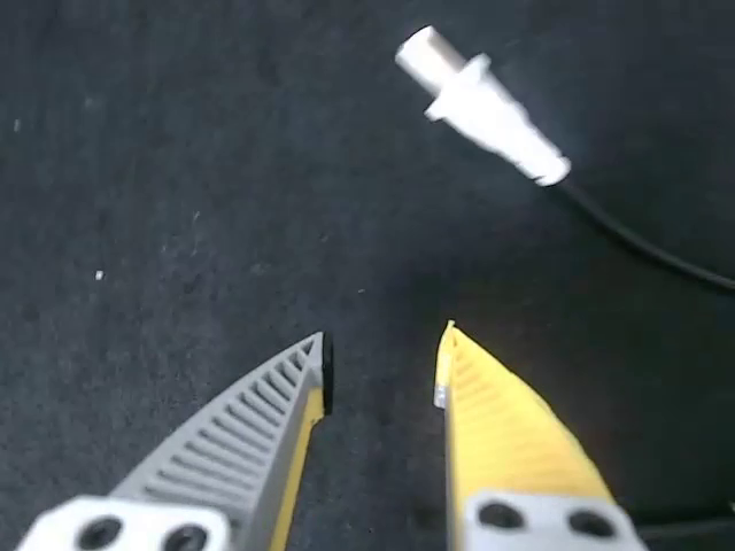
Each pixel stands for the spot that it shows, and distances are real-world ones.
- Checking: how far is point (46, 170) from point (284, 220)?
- ~0.07 m
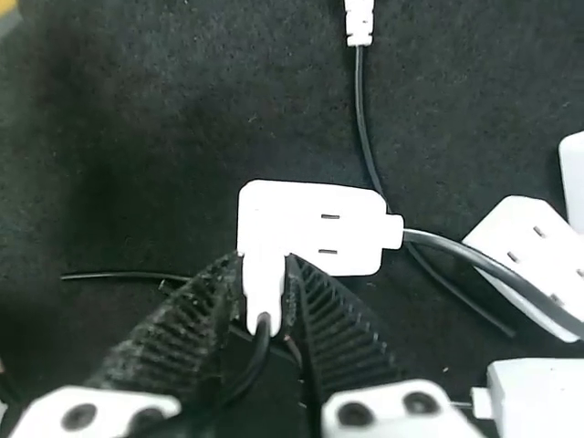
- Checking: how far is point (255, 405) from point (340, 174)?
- ~0.10 m
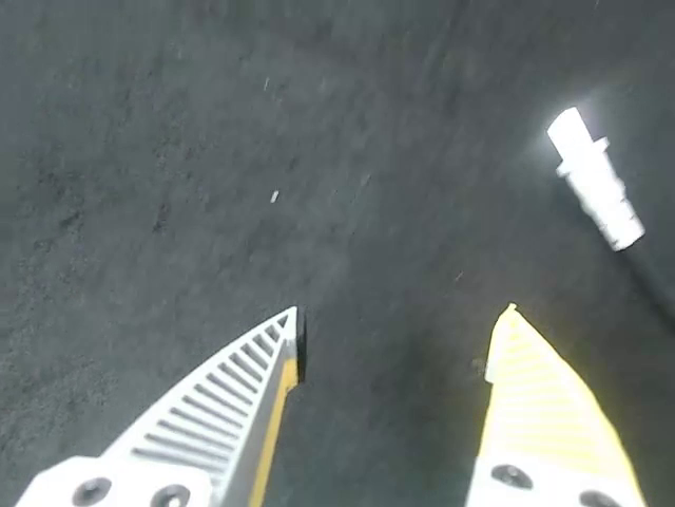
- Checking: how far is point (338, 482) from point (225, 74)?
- ~0.17 m
